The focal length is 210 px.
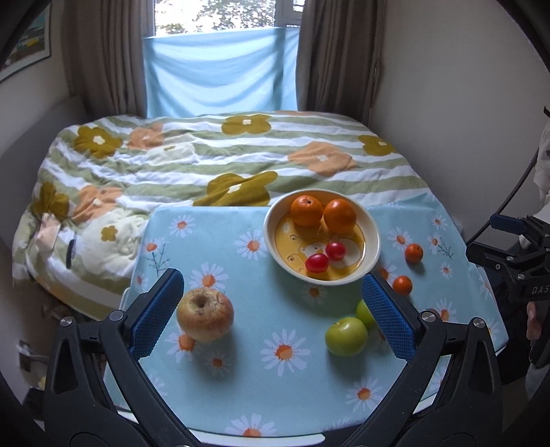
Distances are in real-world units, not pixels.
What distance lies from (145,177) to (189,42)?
1026 millimetres

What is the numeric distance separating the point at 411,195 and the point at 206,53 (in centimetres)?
147.5

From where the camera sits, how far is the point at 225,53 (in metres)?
1.130

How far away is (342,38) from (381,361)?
1585 millimetres

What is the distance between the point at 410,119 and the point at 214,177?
1100 mm

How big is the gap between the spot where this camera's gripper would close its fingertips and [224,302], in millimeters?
138

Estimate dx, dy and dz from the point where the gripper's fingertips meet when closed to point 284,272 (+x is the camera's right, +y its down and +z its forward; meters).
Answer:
(0.017, 0.063, 0.189)

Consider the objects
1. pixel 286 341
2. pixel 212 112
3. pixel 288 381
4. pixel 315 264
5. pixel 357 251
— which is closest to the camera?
pixel 288 381

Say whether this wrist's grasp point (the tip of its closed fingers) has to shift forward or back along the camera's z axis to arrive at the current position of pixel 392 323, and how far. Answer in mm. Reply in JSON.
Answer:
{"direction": "back", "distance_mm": 58}

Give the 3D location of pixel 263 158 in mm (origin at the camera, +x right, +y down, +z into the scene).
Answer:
(-44, -215, 862)

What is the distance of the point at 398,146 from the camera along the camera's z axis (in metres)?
1.115

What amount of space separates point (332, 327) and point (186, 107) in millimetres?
1600

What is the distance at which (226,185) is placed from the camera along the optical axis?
73.6 centimetres

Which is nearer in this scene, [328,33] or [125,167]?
[125,167]

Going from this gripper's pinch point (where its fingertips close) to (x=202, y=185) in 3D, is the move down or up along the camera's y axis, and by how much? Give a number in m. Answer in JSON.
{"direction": "up", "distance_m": 0.126}

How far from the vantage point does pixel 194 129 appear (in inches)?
39.23

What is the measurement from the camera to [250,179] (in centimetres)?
74.6

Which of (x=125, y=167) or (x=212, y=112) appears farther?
(x=212, y=112)

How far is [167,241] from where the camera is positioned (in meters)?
0.347

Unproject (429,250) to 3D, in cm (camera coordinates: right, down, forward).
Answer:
(32.4, 8.4, 34.7)

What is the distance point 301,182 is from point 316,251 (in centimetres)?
43.4

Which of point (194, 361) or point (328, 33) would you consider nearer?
point (194, 361)

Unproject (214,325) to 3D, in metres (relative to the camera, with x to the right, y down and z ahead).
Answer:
(-0.066, 0.129, 0.205)

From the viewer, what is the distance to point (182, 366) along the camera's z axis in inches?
8.07

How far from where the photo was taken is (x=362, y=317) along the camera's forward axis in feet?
0.771

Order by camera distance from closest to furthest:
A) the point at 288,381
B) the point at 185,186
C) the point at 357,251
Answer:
the point at 288,381 → the point at 357,251 → the point at 185,186

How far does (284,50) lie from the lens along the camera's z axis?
117.9 cm
